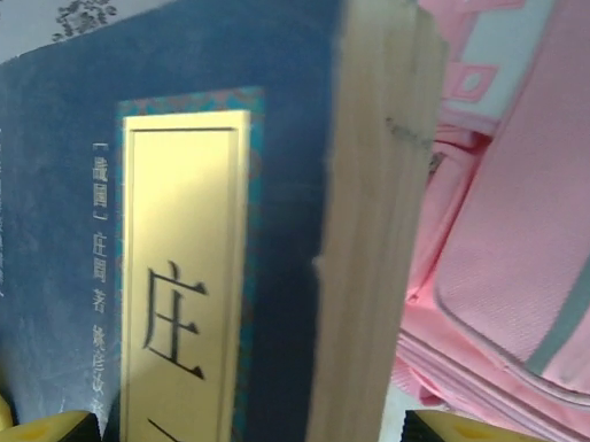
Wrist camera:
If the book located at [203, 211] had to be moved to sit on the centre marker, should it go right or left?
right
Tapping the pink bag located at [526, 211] on its right edge sends it which way, toward the centre or away from the centre of the image?
toward the centre
For a person standing where the camera is and facing the same way, which hand, right or left, is farther from the pink bag located at [526, 211]?
left
